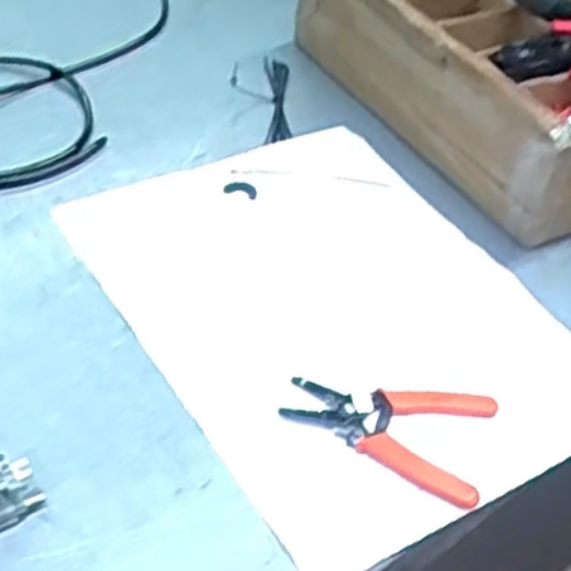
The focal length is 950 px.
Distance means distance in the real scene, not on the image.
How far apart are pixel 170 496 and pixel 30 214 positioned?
327 millimetres

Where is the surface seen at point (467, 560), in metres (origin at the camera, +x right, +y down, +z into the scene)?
(0.233, 0.354, 1.185)

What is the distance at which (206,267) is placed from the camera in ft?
2.622

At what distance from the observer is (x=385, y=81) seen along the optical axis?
3.190 ft

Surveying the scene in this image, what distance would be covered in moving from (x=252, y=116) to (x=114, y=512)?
0.486 meters

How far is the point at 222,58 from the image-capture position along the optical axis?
3.463 feet

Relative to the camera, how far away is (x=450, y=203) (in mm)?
885

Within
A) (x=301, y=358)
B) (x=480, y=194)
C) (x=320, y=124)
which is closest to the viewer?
(x=301, y=358)

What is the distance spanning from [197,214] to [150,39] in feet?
1.027

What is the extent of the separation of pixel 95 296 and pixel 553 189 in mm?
390

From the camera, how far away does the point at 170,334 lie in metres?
0.734

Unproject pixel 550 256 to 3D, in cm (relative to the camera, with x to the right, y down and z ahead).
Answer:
(23.8, -2.7, 83.9)

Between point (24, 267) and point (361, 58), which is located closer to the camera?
point (24, 267)

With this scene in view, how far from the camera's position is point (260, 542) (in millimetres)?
604

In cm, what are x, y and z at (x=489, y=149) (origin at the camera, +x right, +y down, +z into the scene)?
(18.3, -12.2, 84.7)

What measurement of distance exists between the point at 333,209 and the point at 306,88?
0.200m

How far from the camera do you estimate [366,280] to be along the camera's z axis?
800mm

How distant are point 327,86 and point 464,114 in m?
0.215

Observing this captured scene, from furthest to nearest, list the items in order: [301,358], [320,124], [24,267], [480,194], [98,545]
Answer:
[320,124] → [480,194] → [24,267] → [301,358] → [98,545]

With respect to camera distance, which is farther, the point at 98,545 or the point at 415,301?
the point at 415,301

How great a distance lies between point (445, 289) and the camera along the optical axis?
794 millimetres

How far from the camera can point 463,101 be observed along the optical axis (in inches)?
33.94

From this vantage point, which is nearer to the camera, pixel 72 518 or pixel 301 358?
pixel 72 518
